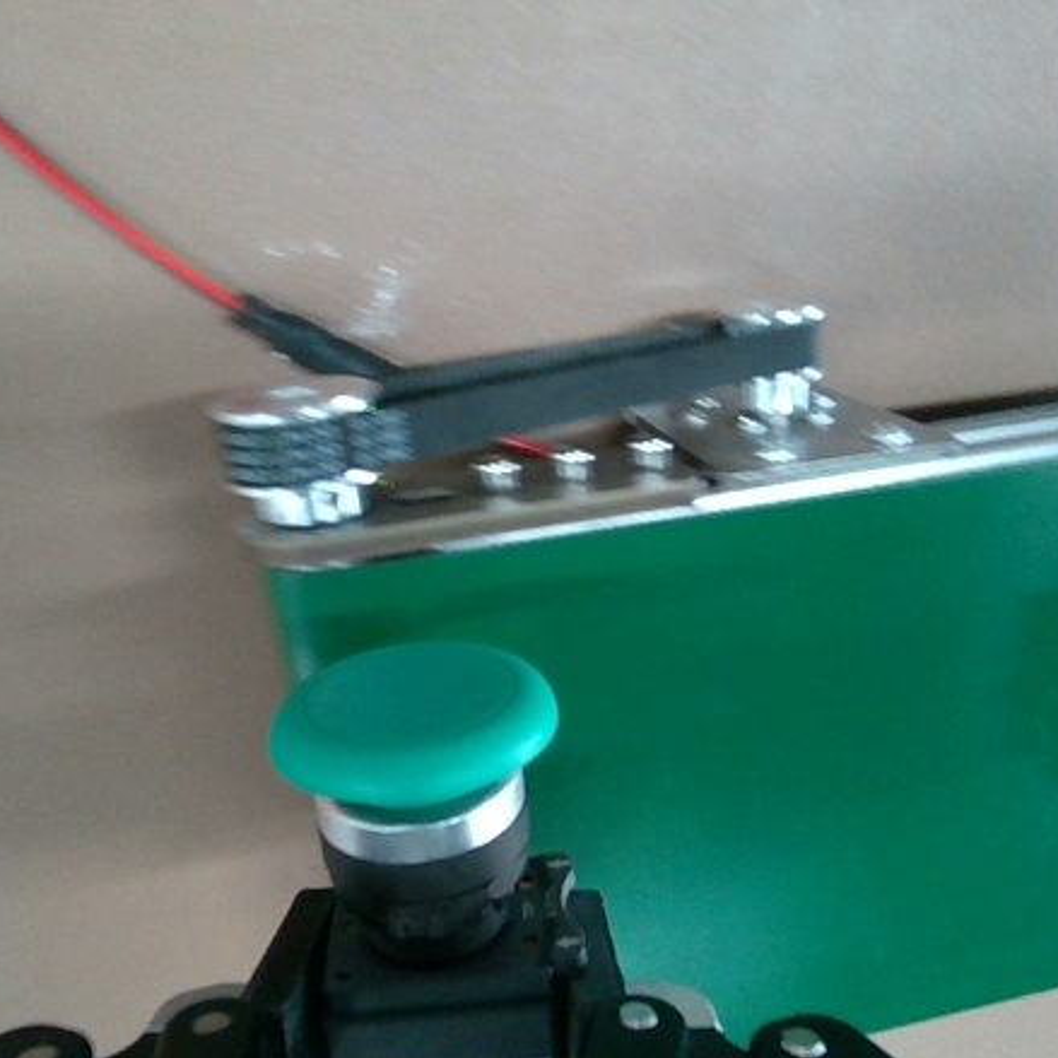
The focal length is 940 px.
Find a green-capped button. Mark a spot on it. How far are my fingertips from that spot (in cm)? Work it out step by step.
Where the fingertips would meet: at (450, 942), depth ≈ 16.4 cm
Green-capped button: at (413, 724), depth ≈ 12.4 cm
Forward = object depth - fingertip depth = 12.4 - 16.4 = -4.0 cm
Right of the fingertips ≈ -0.2 cm
Down from the fingertips ≈ -4.4 cm
Distance = sqrt(forward^2 + right^2 + down^2) = sqrt((-4.0)^2 + (-0.2)^2 + (-4.4)^2) = 5.9 cm
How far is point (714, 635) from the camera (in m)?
0.183
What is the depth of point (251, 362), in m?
0.211
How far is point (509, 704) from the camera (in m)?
0.127
